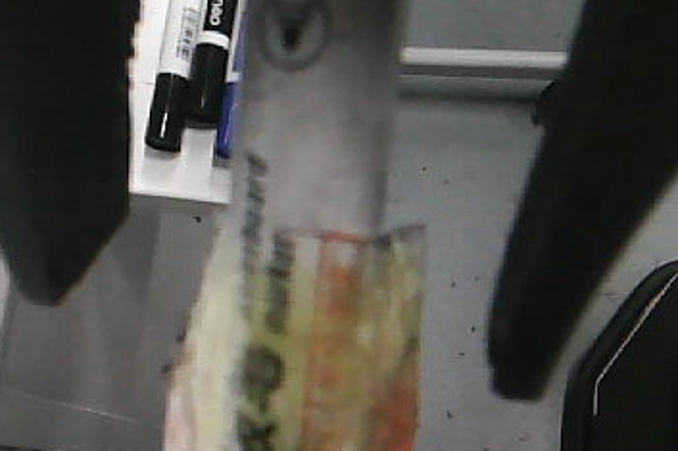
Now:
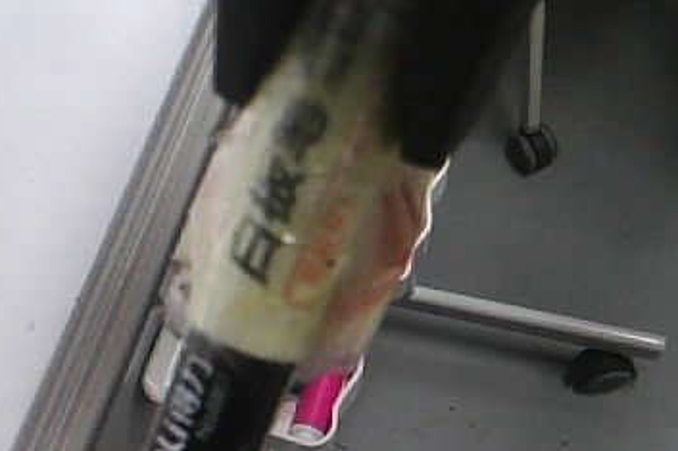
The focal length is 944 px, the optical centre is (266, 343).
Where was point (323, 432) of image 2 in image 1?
hidden
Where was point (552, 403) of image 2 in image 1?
[522, 145]
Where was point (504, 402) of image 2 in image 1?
[474, 152]
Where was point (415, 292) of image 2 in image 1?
hidden
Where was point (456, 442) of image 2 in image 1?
[431, 201]
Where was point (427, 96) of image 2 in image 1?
moved
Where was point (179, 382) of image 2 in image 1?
moved
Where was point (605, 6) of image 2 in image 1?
out of view
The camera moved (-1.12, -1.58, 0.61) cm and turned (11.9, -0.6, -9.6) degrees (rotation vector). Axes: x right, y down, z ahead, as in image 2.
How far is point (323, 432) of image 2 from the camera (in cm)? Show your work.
In image 1: hidden, so can't triangulate
Estimated depth ≈ 38.8 cm
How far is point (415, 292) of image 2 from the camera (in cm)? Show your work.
In image 1: hidden, so can't triangulate
Estimated depth ≈ 106.7 cm
